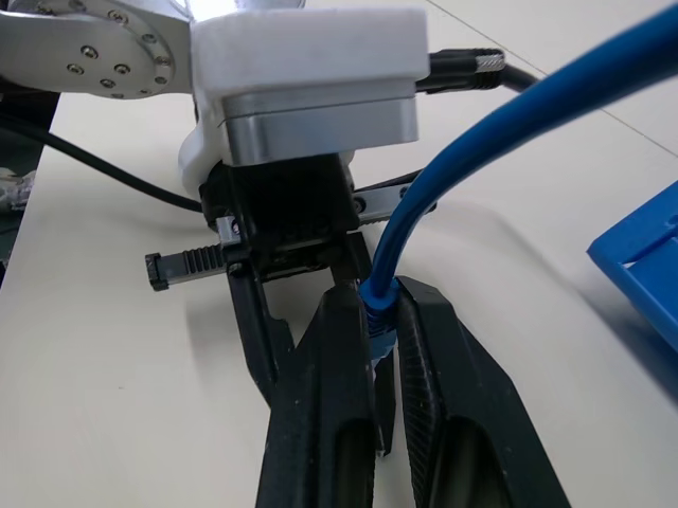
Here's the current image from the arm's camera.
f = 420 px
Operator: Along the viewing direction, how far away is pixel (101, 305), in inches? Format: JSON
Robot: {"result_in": 7.3}
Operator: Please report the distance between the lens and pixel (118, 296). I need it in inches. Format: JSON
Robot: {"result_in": 7.4}
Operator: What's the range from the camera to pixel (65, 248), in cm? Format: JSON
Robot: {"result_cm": 20.8}
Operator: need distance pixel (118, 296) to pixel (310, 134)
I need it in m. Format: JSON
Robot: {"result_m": 0.145}
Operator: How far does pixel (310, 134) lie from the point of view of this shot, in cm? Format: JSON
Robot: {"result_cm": 8.7}
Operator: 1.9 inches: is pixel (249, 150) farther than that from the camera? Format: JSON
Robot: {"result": true}
